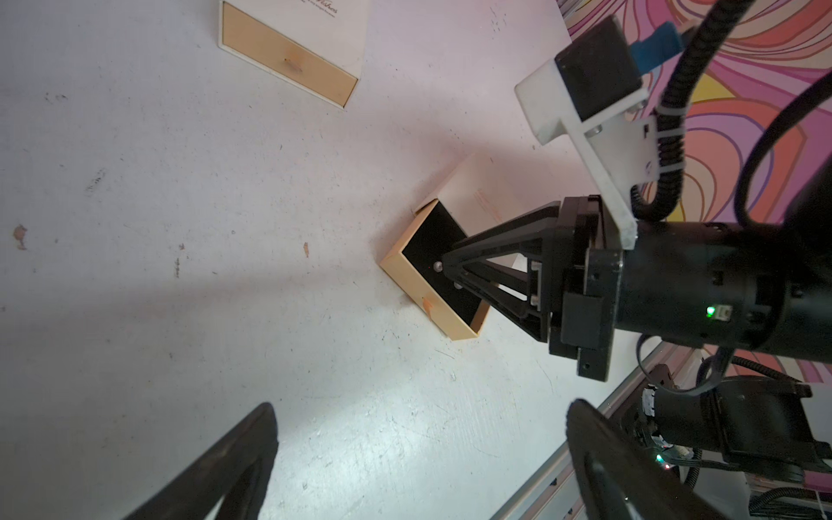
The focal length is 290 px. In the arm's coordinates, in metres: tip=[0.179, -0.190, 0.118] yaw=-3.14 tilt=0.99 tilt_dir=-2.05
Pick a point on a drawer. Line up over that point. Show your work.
Drawer: pixel (428, 243)
Going straight down, the gripper lands at: (316, 399)
Gap right in the image ≈ 0.064 m
Gap up in the image ≈ 0.101 m
Image right, in the arm's axes = (cos(yaw), sin(yaw)) = (cos(-3.14), sin(-3.14)) = (-1.000, -0.002)
Image up, in the arm's axes = (-sin(yaw), cos(yaw)) = (0.002, -1.000)
Move = gap right × image right + gap up × image up = 0.064 × (-1.000, -0.002) + 0.101 × (0.002, -1.000) = (-0.064, -0.101) m
New position = tip + move = (0.179, -0.190) + (-0.064, -0.101) = (0.115, -0.291) m
Length of the move = √((-0.064)² + (-0.101)²) = 0.120 m
Lined up before moving (within 0.02 m)? 0.120 ≥ 0.02, so no
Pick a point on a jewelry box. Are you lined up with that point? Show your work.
Jewelry box: pixel (477, 189)
Going straight down, the gripper lands at: (316, 399)
Gap right in the image ≈ 0.116 m
Gap up in the image ≈ 0.163 m
Image right, in the arm's axes = (cos(yaw), sin(yaw)) = (cos(-3.14), sin(-3.14)) = (-1.000, -0.002)
Image up, in the arm's axes = (-sin(yaw), cos(yaw)) = (0.002, -1.000)
Move = gap right × image right + gap up × image up = 0.116 × (-1.000, -0.002) + 0.163 × (0.002, -1.000) = (-0.116, -0.163) m
New position = tip + move = (0.179, -0.190) + (-0.116, -0.163) = (0.063, -0.353) m
Length of the move = √((-0.116)² + (-0.163)²) = 0.200 m
Lined up (within 0.02 m)? 0.200 ≥ 0.02, so no
